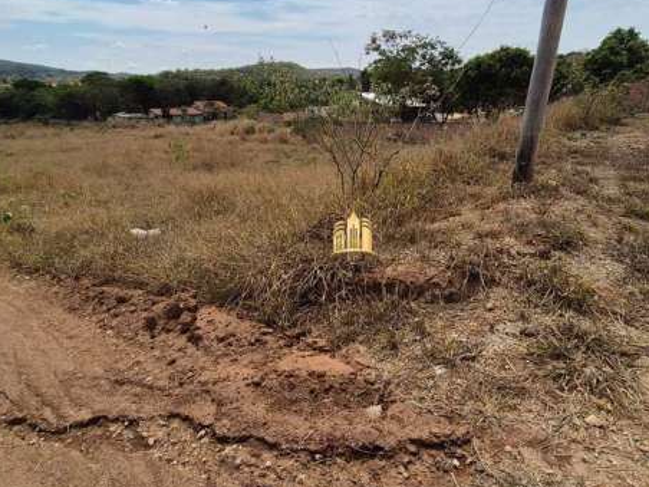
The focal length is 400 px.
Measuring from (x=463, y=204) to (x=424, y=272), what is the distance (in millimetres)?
1530

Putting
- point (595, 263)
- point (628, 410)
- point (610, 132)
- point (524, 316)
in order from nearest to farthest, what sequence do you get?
point (628, 410), point (524, 316), point (595, 263), point (610, 132)

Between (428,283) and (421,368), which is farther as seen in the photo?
(428,283)

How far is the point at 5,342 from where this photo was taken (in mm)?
3078

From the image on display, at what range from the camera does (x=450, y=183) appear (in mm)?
4620

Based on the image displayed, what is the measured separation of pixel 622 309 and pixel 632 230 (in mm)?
1429

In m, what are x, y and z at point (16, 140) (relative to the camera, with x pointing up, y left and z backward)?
(5.80, 17.00, -23.28)

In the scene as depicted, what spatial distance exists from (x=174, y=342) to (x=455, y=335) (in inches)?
73.3

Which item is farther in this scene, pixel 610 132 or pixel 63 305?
pixel 610 132

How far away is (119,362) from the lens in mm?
2715

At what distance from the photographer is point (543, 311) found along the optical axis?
2.38 m

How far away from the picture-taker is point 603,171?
5.15 meters

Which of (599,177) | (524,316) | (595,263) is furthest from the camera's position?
(599,177)

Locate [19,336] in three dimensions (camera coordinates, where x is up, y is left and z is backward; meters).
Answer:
(-0.68, 2.24, -3.14)

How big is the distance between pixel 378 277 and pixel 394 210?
44.3 inches

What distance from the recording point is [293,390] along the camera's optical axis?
2.16 metres

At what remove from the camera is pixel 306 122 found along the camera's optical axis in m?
4.82

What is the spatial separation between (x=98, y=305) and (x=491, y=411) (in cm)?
312

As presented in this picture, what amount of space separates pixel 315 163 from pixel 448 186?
4595 mm

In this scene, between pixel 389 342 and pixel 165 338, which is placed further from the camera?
pixel 165 338

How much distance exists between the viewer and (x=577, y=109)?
354 inches

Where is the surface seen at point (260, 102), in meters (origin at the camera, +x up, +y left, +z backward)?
(1.82, 0.81, -5.14)

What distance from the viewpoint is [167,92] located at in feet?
153
